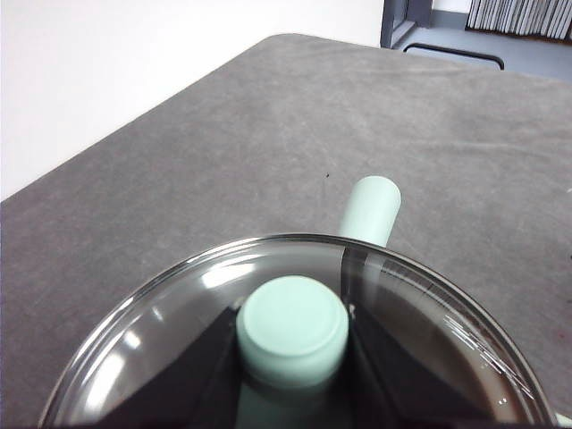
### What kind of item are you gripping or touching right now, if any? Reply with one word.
Lid

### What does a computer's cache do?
It keeps frequently used data close at hand so it can be accessed faster.

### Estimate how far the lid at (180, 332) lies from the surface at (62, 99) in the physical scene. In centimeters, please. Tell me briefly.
Measured in 3D, the distance from the surface at (62, 99) to the lid at (180, 332) is 40.3 cm.

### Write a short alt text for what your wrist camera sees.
Close view over a grey tabletop

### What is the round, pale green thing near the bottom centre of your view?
It looks like the knob on top of a glass pot lid.

